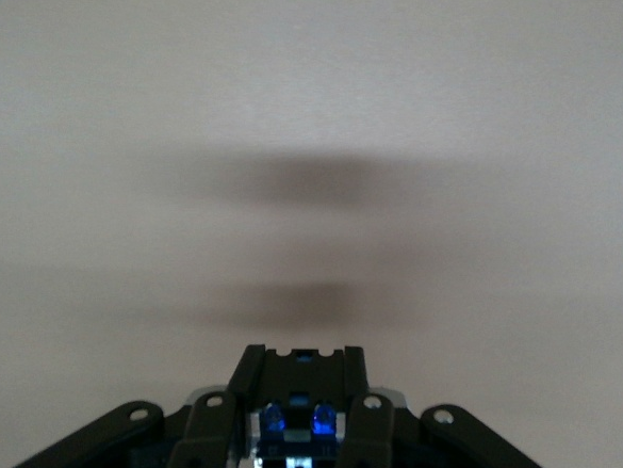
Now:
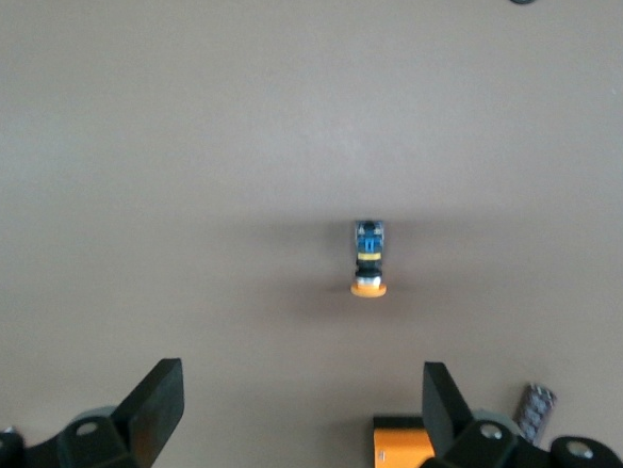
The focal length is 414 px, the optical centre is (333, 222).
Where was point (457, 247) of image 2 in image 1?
[590, 368]
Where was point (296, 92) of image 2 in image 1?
[349, 76]
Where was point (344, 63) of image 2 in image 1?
[445, 31]
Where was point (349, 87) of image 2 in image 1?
[449, 78]
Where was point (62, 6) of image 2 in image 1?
out of view
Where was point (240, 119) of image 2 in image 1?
[238, 117]
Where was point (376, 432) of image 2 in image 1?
out of view
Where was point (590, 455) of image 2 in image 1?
on the gripper
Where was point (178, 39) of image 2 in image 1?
out of view
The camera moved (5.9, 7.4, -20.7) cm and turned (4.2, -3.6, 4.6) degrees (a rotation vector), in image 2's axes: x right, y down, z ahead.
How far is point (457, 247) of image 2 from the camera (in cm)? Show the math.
Same point in image 1: (590, 368)
Lens distortion: small
Without the rotation = (590, 368) rotated by (-4.2, 3.6, -4.6) degrees = (649, 386)
Parallax in x = 649 - 457 = 192 px
Pixels from centre = 649 - 333 = 316 px
Depth = (focal length · move right - pixels from centre · move ahead) / parallax = (414 · 5.9 - 316 · (-20.7)) / 192 = (2442.6 - (-6541.2)) / 192 = 8983.8 / 192 = 46.8 cm
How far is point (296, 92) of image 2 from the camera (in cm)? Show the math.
Same point in image 1: (349, 76)
Lens distortion: small
Without the rotation = (349, 76) rotated by (-4.2, 3.6, -4.6) degrees = (364, 107)
Parallax in x = 364 - 296 = 68 px
Pixels from centre = 364 - 333 = 31 px
Depth = (focal length · move right - pixels from centre · move ahead) / parallax = (414 · 5.9 - 31 · (-20.7)) / 68 = (2442.6 - (-641.7)) / 68 = 3084.3 / 68 = 45.4 cm
